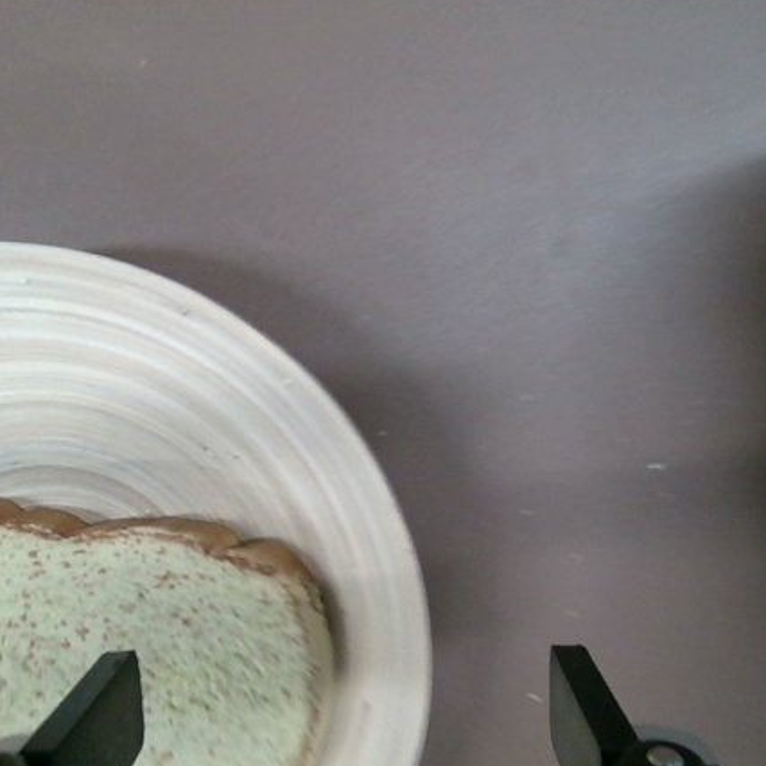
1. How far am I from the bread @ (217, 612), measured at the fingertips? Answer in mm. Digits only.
106
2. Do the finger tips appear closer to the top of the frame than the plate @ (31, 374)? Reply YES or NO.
NO.
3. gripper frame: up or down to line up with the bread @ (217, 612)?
down
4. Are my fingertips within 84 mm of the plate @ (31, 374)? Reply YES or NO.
NO.
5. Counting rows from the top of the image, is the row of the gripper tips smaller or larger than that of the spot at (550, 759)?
Smaller.
